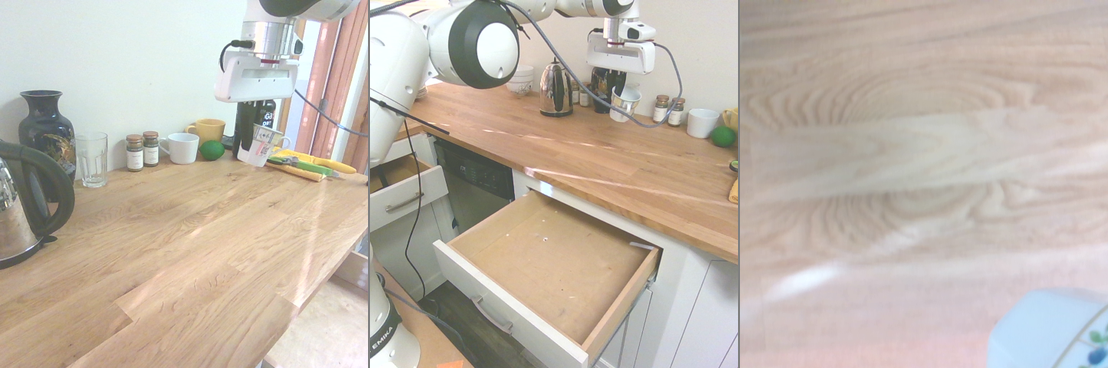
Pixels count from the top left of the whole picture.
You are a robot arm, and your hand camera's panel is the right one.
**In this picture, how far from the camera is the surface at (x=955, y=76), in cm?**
32.6

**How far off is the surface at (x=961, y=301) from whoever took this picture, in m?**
0.318

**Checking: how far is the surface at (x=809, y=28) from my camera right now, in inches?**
12.9

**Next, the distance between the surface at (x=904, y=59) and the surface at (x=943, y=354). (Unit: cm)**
20.5

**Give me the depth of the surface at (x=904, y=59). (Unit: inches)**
12.8

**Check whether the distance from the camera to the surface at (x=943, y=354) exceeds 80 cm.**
no

